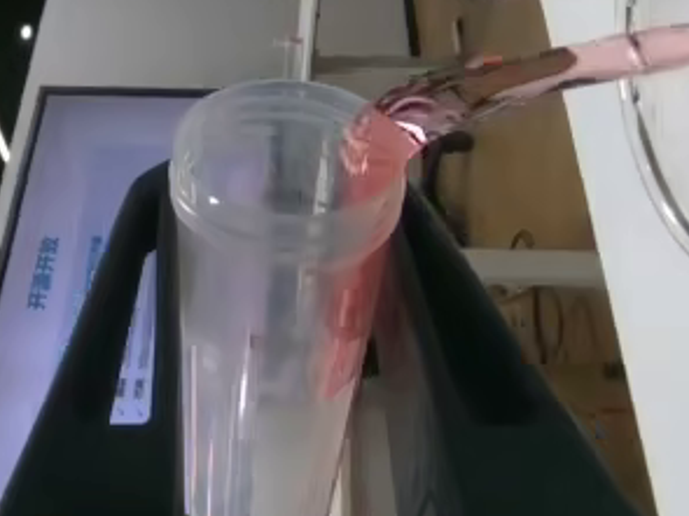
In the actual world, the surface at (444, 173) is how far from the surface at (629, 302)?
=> approx. 10.9 ft
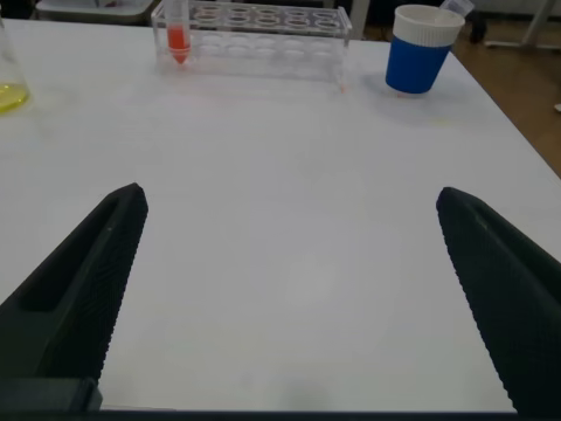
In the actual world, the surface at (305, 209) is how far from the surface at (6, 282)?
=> approx. 0.8 ft
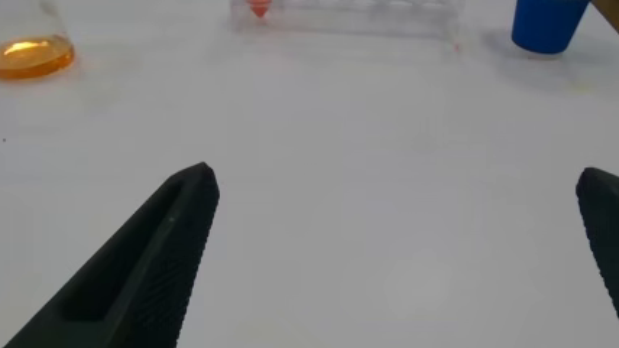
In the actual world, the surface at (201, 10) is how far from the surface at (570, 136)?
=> approx. 1.4 ft
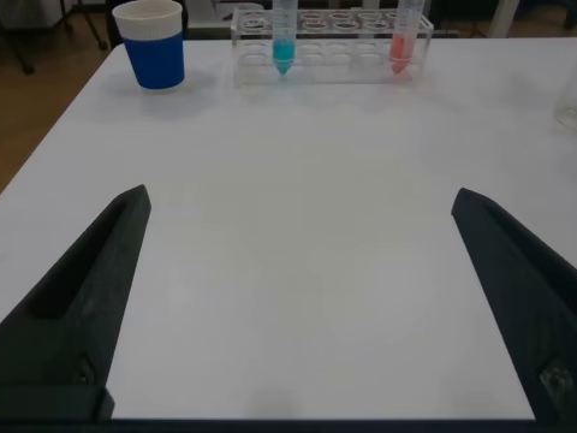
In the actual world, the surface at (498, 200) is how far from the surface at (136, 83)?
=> approx. 1.4 ft
